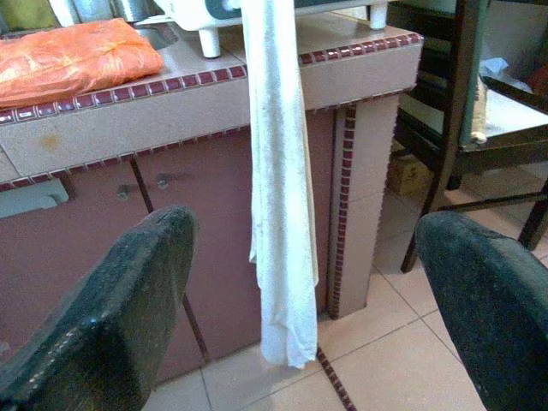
**Question:** Can you tell how far the hanging towel located at (278, 171) is from the camera? (Unit: cm)
**Answer:** Approximately 47.2 cm.

**Question:** please estimate depth for the spot at pixel (306, 185)
(Unit: cm)
**Answer:** I'd say 47.8 cm.

**Question:** how far away is the spot at pixel (21, 184) from the camera in this shot
(Unit: cm)
**Answer:** The spot at pixel (21, 184) sits about 39.9 cm away.

**Question:** Of the two, the spot at pixel (390, 56) and the spot at pixel (273, 117), which one is farther back?
**Answer:** The spot at pixel (390, 56) is further.

